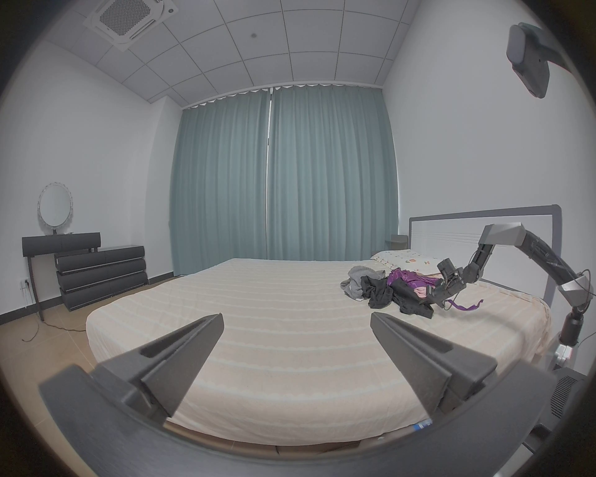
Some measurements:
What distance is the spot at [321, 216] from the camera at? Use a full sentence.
Relative to the camera, the spot at [321, 216] sits at a depth of 195.3 centimetres.
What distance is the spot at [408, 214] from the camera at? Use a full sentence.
Relative to the camera, the spot at [408, 214] sits at a depth of 162.1 centimetres.
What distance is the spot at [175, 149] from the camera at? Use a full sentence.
Relative to the camera, the spot at [175, 149] sits at a depth of 203.8 centimetres.
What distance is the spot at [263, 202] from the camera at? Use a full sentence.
Relative to the camera, the spot at [263, 202] sits at a depth of 199.2 centimetres.
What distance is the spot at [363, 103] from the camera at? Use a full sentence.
Relative to the camera, the spot at [363, 103] sits at a depth of 177.6 centimetres.
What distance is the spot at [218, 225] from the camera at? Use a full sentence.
Relative to the camera, the spot at [218, 225] sits at a depth of 209.1 centimetres.
